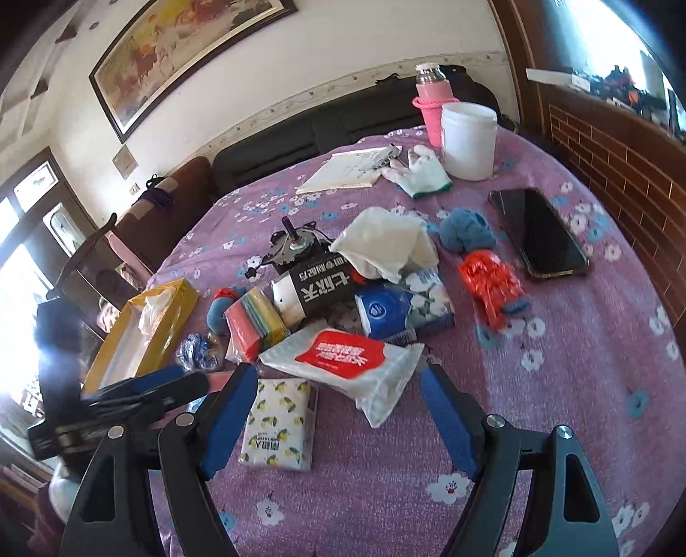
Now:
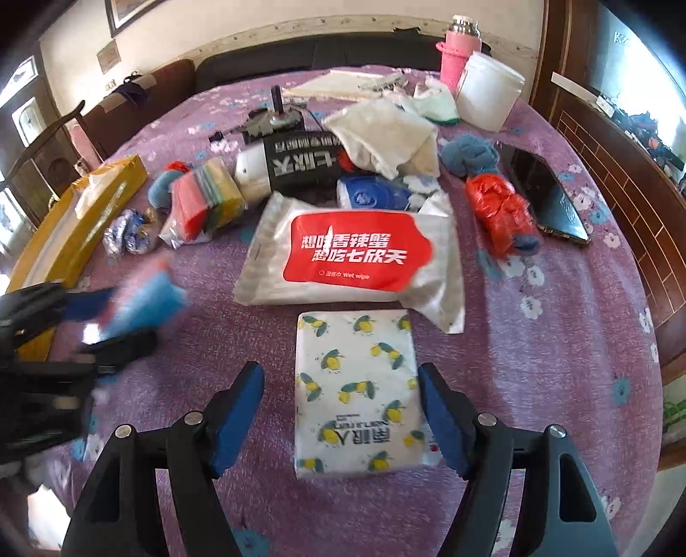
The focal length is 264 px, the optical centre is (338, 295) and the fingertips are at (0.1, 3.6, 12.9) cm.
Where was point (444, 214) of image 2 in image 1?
[442, 306]
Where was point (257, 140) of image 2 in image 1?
[284, 271]
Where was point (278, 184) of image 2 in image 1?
[309, 308]
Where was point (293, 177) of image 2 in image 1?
[320, 300]
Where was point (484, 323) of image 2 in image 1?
[484, 390]
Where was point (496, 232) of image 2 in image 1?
[487, 308]
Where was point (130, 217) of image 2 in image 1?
[196, 342]
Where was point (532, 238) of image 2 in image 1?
[521, 301]
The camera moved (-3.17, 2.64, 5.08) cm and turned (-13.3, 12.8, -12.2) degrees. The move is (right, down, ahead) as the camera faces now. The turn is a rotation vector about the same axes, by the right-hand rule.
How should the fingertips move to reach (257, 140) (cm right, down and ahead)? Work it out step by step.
In image 1: (284, 271)
Lens distortion: too large to triangulate
Depth: about 18.9 cm
Right of the camera: about -6.9 cm
Down from the camera: about -13.2 cm
Offset = (right, down, depth) - fingertips = (-6.9, -13.2, 18.9) - (0.1, 3.6, 12.9) = (-7.0, -16.8, 6.0) cm
Would the fingertips close on that exact spot? no
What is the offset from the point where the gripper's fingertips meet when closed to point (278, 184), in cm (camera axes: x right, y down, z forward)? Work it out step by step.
In image 1: (309, 308)
Lens distortion: too large to triangulate
Depth: about 17.3 cm
Right of the camera: about -4.3 cm
Down from the camera: about -7.9 cm
Offset = (right, down, depth) - fingertips = (-4.3, -7.9, 17.3) - (0.1, 3.6, 12.9) = (-4.4, -11.5, 4.4) cm
Would the fingertips close on that exact spot? no
